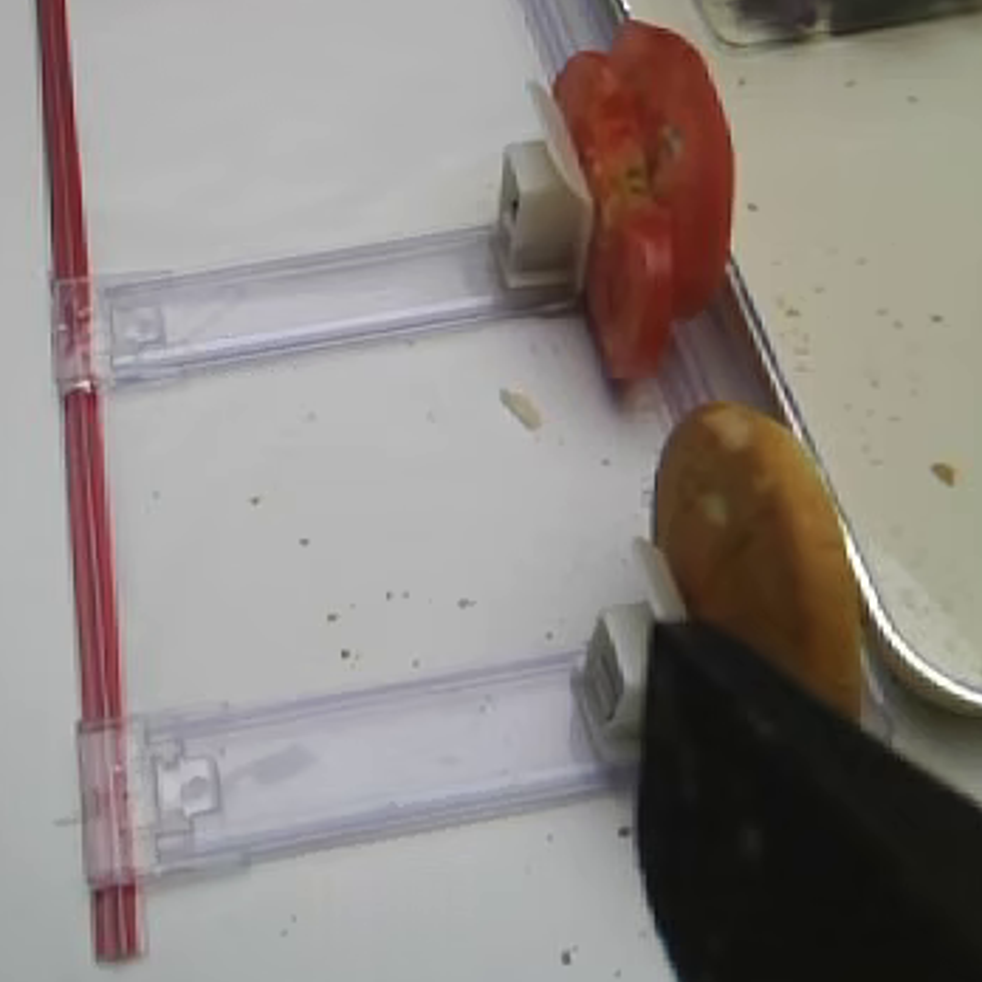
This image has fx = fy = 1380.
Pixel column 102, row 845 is 0.0cm above the table.
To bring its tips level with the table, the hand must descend 21.1cm.
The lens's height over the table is 32.7cm.
